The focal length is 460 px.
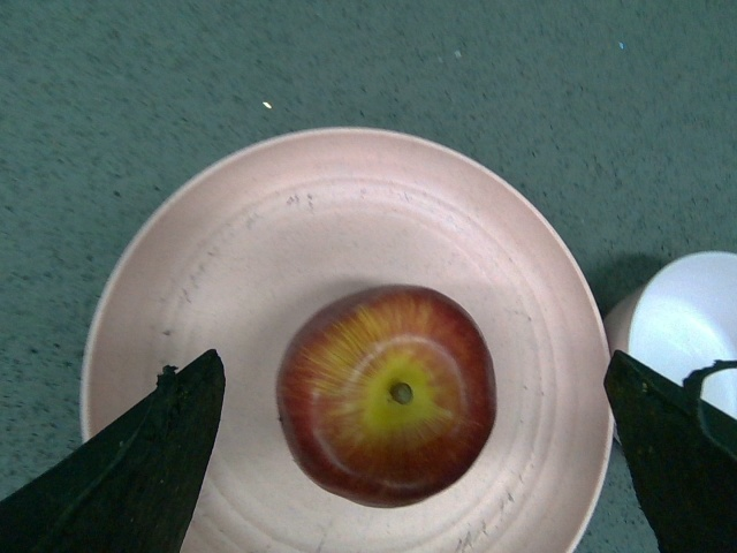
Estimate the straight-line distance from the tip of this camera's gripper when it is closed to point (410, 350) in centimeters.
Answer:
4.7

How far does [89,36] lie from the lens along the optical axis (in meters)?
0.25

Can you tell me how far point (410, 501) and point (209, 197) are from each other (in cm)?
15.0

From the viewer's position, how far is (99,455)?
2.69 inches

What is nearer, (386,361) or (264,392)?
(386,361)

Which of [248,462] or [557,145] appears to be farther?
[557,145]

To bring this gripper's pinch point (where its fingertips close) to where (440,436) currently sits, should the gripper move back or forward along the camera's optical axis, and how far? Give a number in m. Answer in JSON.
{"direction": "forward", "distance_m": 0.043}

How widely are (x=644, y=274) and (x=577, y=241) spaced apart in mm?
45

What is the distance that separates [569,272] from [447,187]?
7.4 cm

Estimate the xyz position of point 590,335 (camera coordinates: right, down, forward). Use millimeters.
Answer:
(107, 25, 221)

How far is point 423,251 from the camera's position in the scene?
0.781 feet

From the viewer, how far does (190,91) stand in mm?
248

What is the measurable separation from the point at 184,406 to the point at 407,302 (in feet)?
0.29

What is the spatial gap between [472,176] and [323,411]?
14.6 cm

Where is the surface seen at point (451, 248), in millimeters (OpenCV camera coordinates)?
(44, -19, 241)

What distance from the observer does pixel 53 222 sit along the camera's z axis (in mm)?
215

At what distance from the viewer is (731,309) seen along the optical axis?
250mm

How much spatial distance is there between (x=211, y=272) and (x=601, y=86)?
281 mm

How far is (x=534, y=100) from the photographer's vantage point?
292mm

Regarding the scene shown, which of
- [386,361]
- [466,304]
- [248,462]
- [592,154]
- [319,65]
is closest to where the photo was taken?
[386,361]

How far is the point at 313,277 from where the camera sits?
0.22 metres

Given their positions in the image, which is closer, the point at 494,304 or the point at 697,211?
the point at 494,304

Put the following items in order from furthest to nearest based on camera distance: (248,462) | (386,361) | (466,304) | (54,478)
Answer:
(466,304)
(248,462)
(386,361)
(54,478)

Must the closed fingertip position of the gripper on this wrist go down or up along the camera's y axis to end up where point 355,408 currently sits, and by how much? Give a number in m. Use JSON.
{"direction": "down", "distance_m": 0.020}

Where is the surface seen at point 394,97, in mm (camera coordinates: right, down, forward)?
(16, -110, 271)

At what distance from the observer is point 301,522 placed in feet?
0.64

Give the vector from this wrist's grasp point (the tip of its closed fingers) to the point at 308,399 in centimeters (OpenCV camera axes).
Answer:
(-2.9, 1.8, 4.2)
